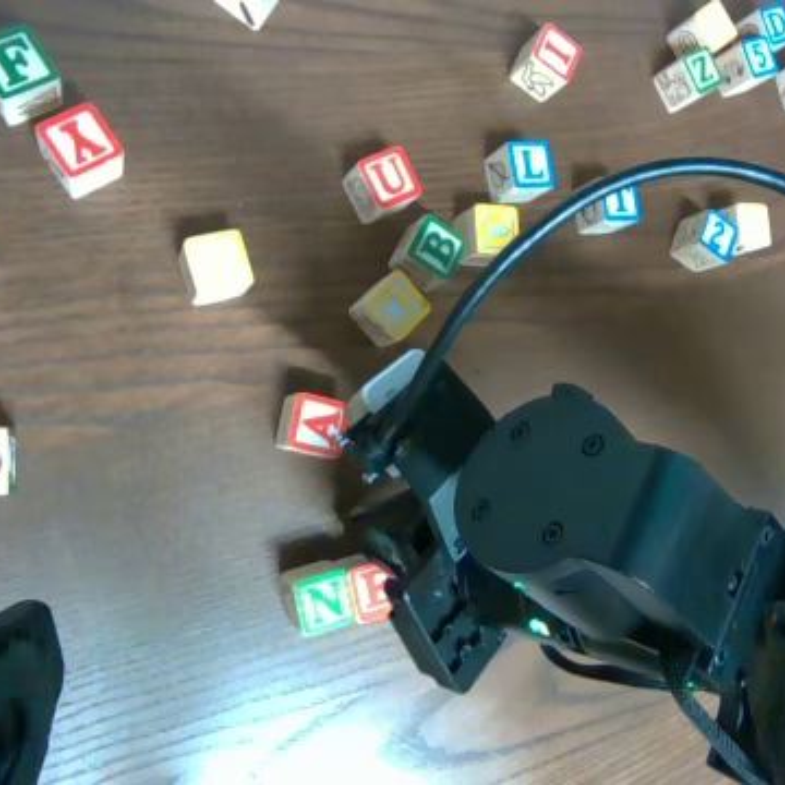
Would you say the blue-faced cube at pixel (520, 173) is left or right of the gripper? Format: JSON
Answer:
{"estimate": "right"}
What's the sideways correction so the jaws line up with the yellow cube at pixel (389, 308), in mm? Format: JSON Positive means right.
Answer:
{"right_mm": -5}
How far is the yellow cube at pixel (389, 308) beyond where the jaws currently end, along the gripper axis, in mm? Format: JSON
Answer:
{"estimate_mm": 306}
